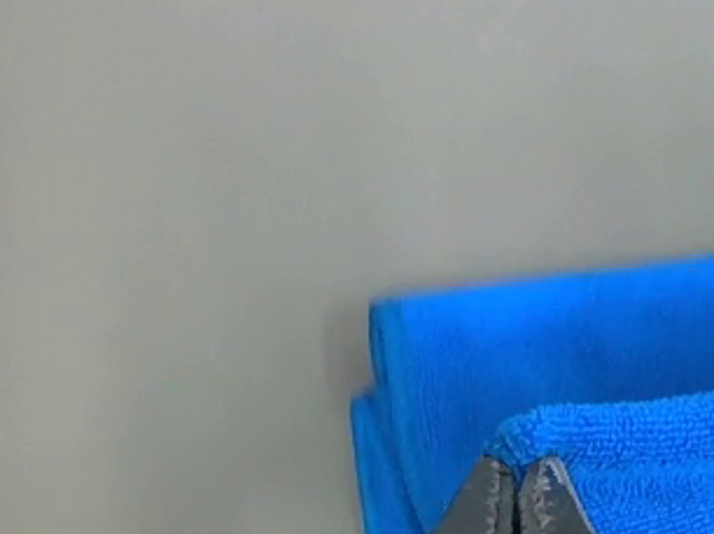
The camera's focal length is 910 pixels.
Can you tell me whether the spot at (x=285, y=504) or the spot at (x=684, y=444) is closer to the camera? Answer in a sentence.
Out of the spot at (x=285, y=504) and the spot at (x=684, y=444), closest to the camera is the spot at (x=684, y=444).
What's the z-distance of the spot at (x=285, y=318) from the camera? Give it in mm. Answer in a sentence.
The estimated depth of the spot at (x=285, y=318) from the camera is 240mm.
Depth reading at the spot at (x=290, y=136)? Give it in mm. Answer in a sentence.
Seen from the camera, the spot at (x=290, y=136) lies at a depth of 254mm.
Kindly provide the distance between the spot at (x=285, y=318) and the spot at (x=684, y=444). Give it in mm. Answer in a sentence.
The actual distance between the spot at (x=285, y=318) and the spot at (x=684, y=444) is close to 118mm.
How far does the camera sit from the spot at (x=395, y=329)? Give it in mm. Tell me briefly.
The camera is separated from the spot at (x=395, y=329) by 237mm.
